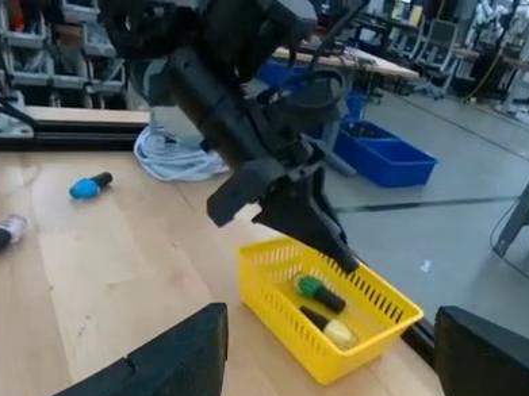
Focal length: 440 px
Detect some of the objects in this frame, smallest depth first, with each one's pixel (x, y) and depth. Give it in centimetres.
1. yellow and black marker: [334, 330], 40.5 cm
2. yellow plastic basket: [376, 311], 42.7 cm
3. green and black marker: [310, 287], 45.9 cm
4. blue and black marker: [85, 188], 53.1 cm
5. wooden workbench: [378, 65], 290.6 cm
6. blue plastic bin: [391, 162], 305.4 cm
7. office chair: [434, 58], 556.3 cm

